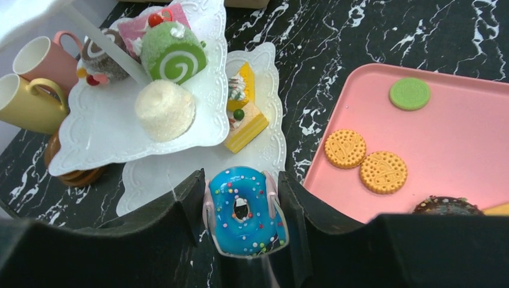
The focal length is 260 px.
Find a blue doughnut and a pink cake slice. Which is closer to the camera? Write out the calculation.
Blue doughnut: pixel (244, 234), depth ≈ 19.4 cm
Pink cake slice: pixel (133, 27), depth ≈ 24.2 cm
Depths: 19.4 < 24.2
Closer to the camera: blue doughnut
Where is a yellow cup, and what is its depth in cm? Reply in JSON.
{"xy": [32, 110], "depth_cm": 44.0}
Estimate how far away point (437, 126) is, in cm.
29.7
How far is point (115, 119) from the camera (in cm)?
27.7
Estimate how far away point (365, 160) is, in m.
0.30
